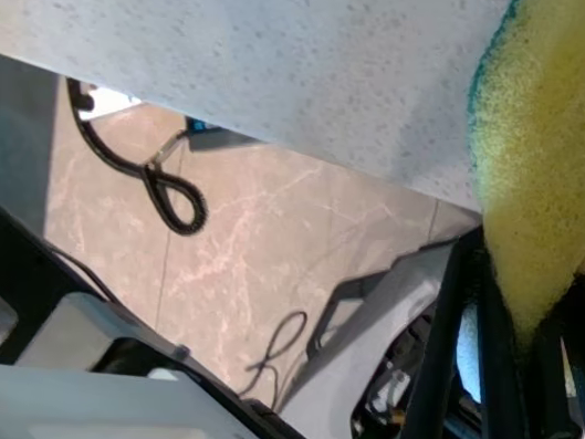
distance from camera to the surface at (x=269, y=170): 153 cm
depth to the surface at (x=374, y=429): 113 cm
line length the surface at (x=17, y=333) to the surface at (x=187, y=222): 113 cm
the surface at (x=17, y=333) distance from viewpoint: 54 cm
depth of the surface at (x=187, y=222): 167 cm
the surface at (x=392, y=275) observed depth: 111 cm
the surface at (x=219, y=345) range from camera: 165 cm
